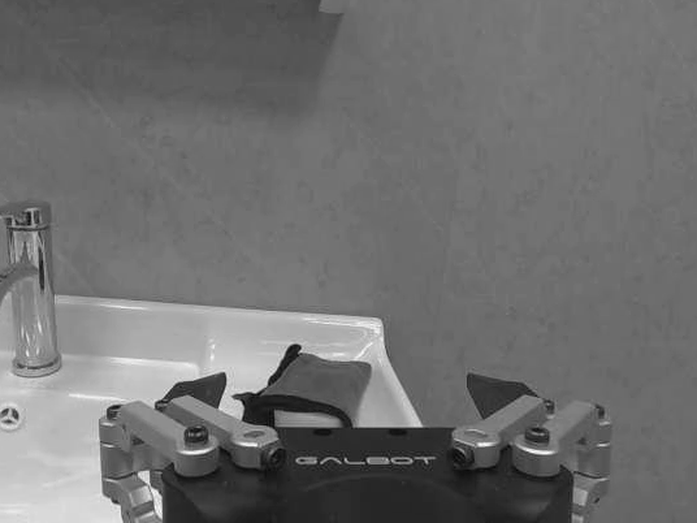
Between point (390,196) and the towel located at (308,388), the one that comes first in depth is the towel located at (308,388).
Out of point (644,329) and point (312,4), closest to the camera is point (312,4).
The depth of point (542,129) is 666 millimeters.
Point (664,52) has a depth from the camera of 668 millimeters.
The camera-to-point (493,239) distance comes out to 687 millimeters.
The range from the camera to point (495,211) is 679 millimeters.
